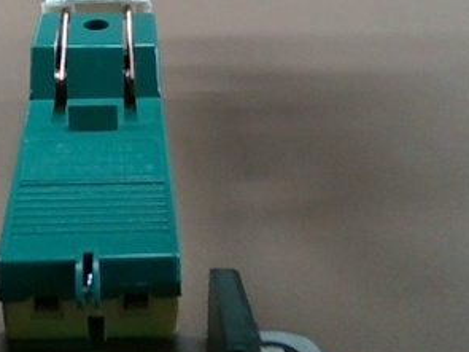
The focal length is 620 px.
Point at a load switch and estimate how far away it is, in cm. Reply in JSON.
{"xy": [93, 183], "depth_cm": 16.4}
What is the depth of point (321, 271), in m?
0.18
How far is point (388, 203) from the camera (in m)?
0.20
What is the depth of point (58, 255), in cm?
14.3
